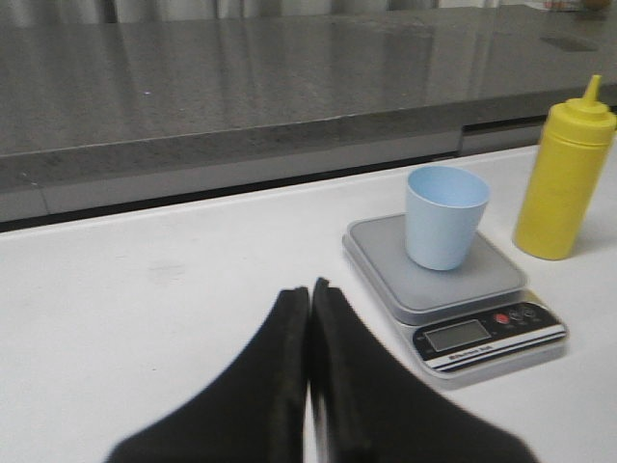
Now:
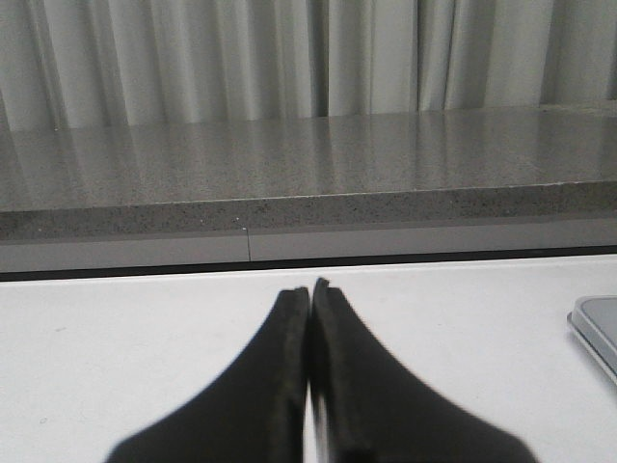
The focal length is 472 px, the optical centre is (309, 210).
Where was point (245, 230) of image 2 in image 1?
[35, 184]
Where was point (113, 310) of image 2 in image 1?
out of view
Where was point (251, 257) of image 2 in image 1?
[48, 210]
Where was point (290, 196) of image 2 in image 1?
[83, 146]
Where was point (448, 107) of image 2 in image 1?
[247, 14]
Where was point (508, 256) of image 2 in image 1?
[301, 180]
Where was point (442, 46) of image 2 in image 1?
out of view
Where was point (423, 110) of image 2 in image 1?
[222, 17]
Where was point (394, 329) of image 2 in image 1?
[204, 269]
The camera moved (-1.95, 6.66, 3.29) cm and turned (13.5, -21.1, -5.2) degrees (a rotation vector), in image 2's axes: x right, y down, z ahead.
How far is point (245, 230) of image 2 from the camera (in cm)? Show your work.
Same point in image 1: (35, 184)
Lens distortion: small
Without the rotation = (35, 184) rotated by (-13.5, 21.1, 5.2) degrees = (231, 279)
Disparity in y = 279 - 230 = 49 px
Pixels from centre = 279 - 210 = 69 px
Depth = (focal length * move down - pixels from centre * move ahead) / disparity = (472 * 6.66 - 69 * 3.29) / 49 = (3143.52 - 227.01) / 49 = 2916.51 / 49 = 59.5 cm
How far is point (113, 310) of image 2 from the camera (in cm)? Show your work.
Same point in image 1: out of view, so can't triangulate
Depth: about 52.3 cm
